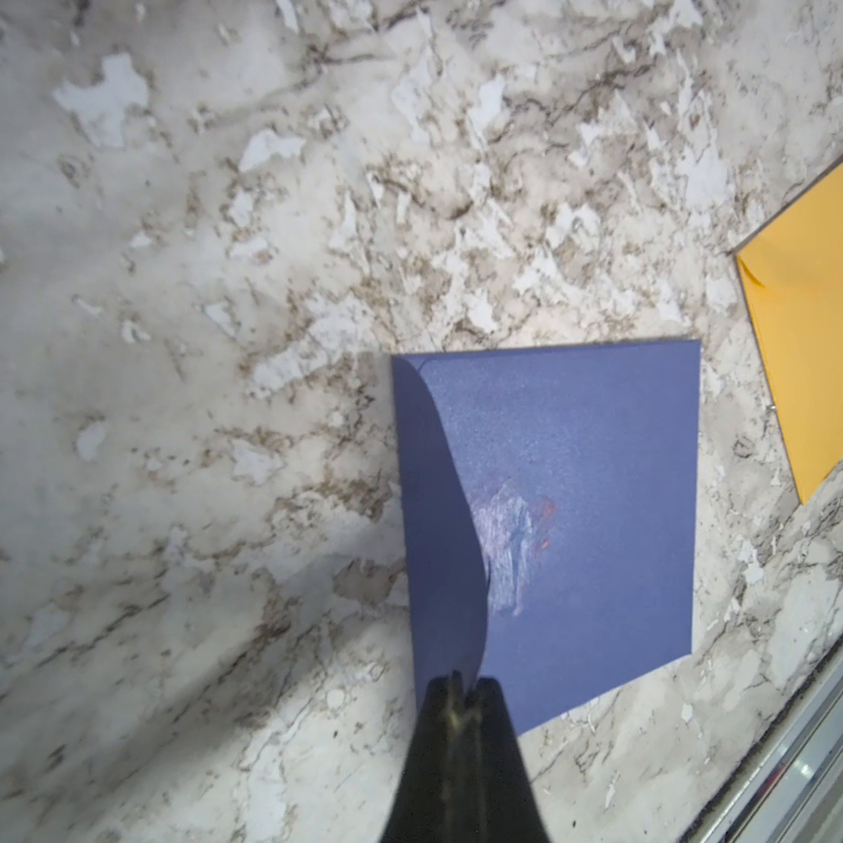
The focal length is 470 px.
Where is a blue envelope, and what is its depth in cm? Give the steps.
Position in the image: (547, 440)
Edge pixels: (545, 348), (565, 710)
Span in pixels = sqrt((565 - 545)**2 + (710 - 348)**2) = 363 px
Physical span ~ 10.6 cm
Depth = focal length * physical span / span in pixels = 470 * 10.6 / 363 = 13.7 cm
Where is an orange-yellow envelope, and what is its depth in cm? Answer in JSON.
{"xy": [823, 261], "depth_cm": 19.2}
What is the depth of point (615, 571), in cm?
15.3
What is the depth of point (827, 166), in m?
0.19
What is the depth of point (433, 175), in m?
0.12
